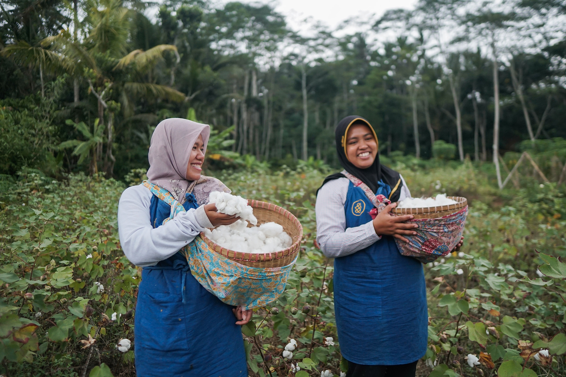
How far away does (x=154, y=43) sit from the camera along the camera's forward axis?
13.5 metres

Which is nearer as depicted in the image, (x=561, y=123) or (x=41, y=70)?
(x=41, y=70)

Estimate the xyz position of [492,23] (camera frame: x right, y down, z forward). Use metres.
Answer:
(8.80, -6.94, 15.80)

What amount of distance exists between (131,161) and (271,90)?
1883 cm

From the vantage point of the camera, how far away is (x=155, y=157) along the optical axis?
1330mm

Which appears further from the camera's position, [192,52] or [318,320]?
[192,52]

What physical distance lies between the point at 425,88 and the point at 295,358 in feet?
87.0

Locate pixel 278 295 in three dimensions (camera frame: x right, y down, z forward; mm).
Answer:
(-14, 354, 1248)

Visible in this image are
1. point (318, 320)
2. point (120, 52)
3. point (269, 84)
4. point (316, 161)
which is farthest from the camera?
point (269, 84)

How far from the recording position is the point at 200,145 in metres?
1.41

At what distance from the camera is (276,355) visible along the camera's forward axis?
2.05 meters

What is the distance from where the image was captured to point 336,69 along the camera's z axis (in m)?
27.2

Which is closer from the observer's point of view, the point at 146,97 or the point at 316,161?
the point at 146,97

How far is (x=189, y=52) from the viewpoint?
16266 mm

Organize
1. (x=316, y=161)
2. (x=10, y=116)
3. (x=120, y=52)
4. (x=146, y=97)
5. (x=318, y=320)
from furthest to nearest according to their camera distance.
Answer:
1. (x=316, y=161)
2. (x=146, y=97)
3. (x=120, y=52)
4. (x=10, y=116)
5. (x=318, y=320)

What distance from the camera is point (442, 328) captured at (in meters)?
2.15

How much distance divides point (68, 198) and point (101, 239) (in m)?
1.15

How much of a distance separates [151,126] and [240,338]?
9.98m

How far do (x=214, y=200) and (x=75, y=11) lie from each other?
2990 millimetres

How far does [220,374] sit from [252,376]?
0.74 metres

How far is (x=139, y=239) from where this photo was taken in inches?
45.1

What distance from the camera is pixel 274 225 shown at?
138cm

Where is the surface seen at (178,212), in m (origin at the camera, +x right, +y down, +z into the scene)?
(-0.34, 0.08, 1.21)
